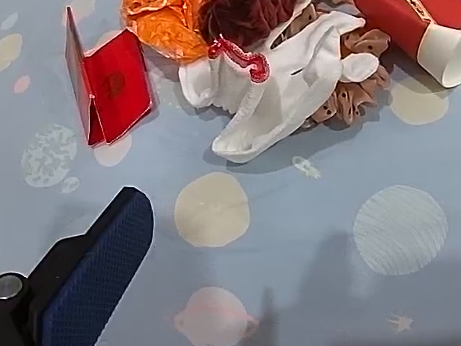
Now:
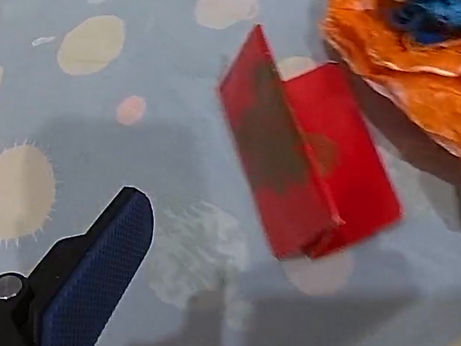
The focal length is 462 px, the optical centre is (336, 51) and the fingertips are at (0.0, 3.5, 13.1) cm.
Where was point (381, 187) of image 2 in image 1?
[142, 94]
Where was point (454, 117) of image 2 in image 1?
[162, 33]
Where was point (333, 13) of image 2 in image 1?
out of view
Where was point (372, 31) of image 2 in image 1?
[140, 1]
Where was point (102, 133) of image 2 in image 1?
[6, 102]
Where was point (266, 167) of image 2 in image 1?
[78, 90]
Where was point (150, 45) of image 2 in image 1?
[35, 45]
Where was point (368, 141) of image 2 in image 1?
[143, 70]
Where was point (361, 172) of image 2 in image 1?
[135, 87]
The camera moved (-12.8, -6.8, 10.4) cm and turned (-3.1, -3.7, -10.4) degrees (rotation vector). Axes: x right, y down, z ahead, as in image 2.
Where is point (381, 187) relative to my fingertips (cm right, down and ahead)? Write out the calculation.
Match in image 1: (142, 94)
Lens distortion: too large to triangulate
Estimated depth ≈ 18.8 cm
Right of the camera ≈ 1.9 cm
Down from the camera ≈ 5.7 cm
Offset = (right, down, depth) − fingertips = (1.9, 5.7, 18.8) − (0.0, 3.5, 13.1) = (1.9, 2.2, 5.7) cm
Between the fingers? no
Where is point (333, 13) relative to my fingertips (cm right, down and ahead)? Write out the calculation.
Match in image 1: out of view, so can't triangulate
Estimated depth ≈ 22.9 cm
Right of the camera = (x − centre x) × depth ÷ focal length = (333 − 336) × 22.9 ÷ 462 = -0.1 cm
Down from the camera = (y − centre y) × depth ÷ focal length = (13 − 51) × 22.9 ÷ 462 = -1.9 cm
Offset = (right, down, depth) − fingertips = (-0.1, -1.9, 22.9) − (0.0, 3.5, 13.1) = (-0.1, -5.4, 9.8) cm
Between the fingers? no
